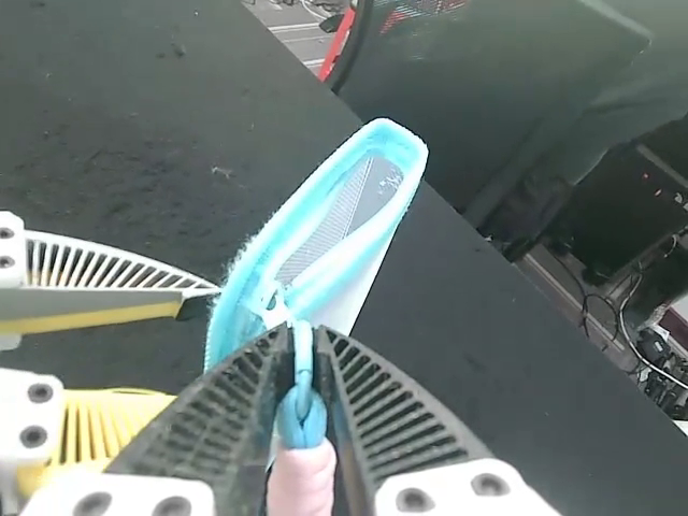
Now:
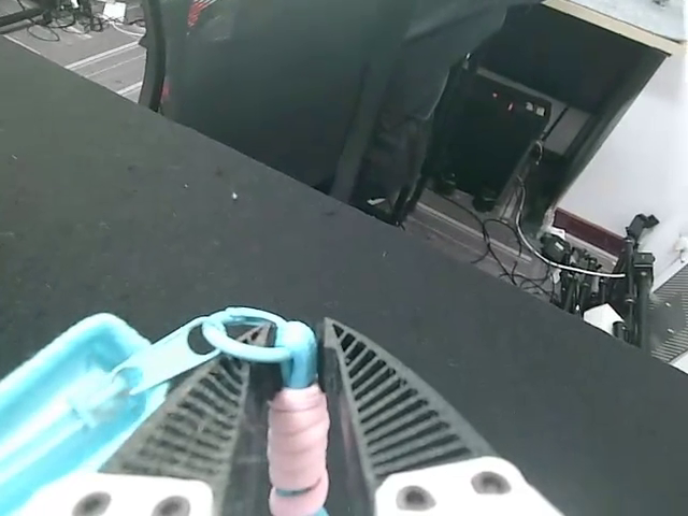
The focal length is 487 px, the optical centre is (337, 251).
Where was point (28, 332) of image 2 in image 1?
hidden
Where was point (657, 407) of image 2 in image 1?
out of view
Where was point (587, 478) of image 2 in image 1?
out of view
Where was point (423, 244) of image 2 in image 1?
[558, 301]
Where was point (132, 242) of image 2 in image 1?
hidden
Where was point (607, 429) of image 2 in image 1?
out of view
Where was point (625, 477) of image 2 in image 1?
out of view
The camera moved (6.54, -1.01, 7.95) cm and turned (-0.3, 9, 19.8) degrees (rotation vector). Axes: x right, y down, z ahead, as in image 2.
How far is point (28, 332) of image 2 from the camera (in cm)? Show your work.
Same point in image 1: hidden, so can't triangulate
Depth ≈ 28.8 cm
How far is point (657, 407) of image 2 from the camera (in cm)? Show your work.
Same point in image 1: out of view, so can't triangulate
Depth ≈ 35.2 cm
